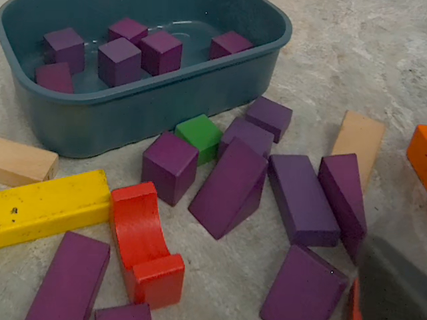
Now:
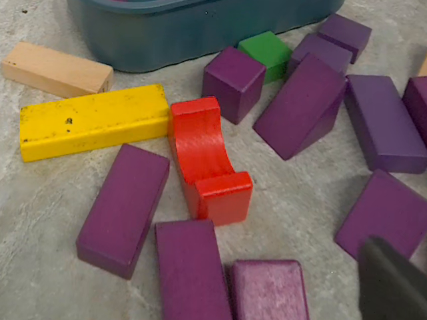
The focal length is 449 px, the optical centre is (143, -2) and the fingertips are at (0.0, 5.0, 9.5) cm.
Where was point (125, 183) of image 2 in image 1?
[67, 271]
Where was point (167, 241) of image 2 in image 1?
out of view
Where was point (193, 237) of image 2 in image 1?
out of view
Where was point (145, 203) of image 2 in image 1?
[86, 290]
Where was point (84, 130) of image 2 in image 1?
[28, 219]
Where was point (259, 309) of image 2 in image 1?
out of view
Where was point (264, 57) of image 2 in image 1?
[197, 140]
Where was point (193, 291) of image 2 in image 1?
out of view
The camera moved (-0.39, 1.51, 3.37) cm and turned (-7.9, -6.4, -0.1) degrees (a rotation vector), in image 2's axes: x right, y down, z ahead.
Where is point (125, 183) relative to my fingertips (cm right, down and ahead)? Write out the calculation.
In image 1: (67, 271)
Lens distortion: small
With the camera's turn undone = (67, 271) rotated by (7.9, 6.4, 0.1) degrees = (121, 190)
Shift in y = 190 - 183 = 7 px, too small to triangulate
Estimated depth ≈ 23.5 cm
Right of the camera ≈ -0.9 cm
Down from the camera ≈ 9.1 cm
Offset = (right, down, depth) - fingertips = (-0.9, 9.1, 23.5) - (0.0, 5.0, 9.5) = (-0.9, 4.1, 14.0) cm
Would closing now pinch that exact spot? no
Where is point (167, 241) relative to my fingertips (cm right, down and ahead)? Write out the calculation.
In image 1: out of view, so can't triangulate
Estimated depth ≈ 21.1 cm
Right of the camera ≈ 1.1 cm
Down from the camera ≈ 10.7 cm
Offset = (right, down, depth) - fingertips = (1.1, 10.7, 21.1) - (0.0, 5.0, 9.5) = (1.1, 5.7, 11.6) cm
Would closing now pinch that exact spot? no
